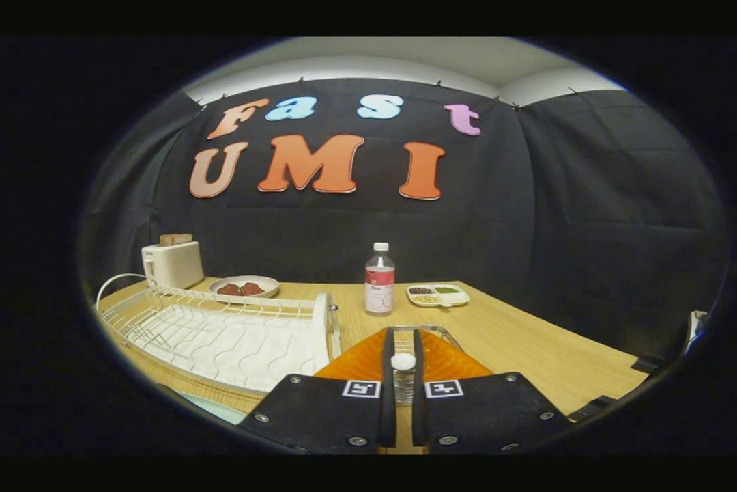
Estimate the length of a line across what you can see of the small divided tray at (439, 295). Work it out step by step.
Real span: about 16.7 cm
Edge pixels: (407, 295), (469, 295)
Span in pixels = 469 - 407 = 62 px
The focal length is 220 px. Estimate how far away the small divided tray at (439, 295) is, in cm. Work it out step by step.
Depth = focal length * real span / span in pixels = 220 * 16.7 / 62 = 59.3 cm
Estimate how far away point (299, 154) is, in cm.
62.6
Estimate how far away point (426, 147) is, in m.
0.716
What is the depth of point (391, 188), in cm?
70.9
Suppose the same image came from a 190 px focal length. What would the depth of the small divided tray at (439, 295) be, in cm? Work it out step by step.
Depth = focal length * real span / span in pixels = 190 * 16.7 / 62 = 51.2 cm
